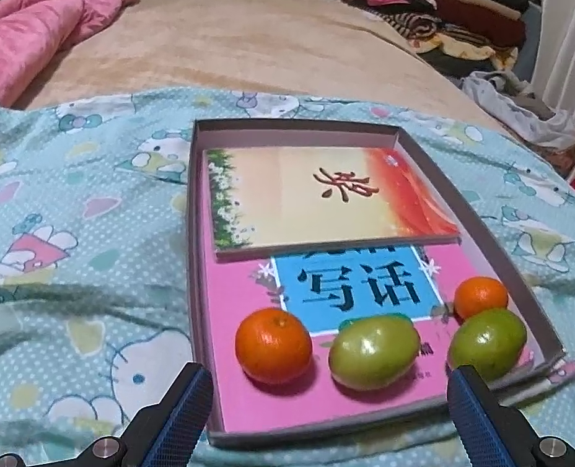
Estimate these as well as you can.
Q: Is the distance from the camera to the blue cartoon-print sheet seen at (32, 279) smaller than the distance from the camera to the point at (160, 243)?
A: yes
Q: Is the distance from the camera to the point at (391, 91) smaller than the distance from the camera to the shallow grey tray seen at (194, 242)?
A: no
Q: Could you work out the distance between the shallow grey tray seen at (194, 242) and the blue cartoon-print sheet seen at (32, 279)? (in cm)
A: Roughly 11.4 cm in a straight line.
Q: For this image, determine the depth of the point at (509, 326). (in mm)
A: Around 191 mm.
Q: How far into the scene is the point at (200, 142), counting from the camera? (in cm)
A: Roughly 35.8 cm.
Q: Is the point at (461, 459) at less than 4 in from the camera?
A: no
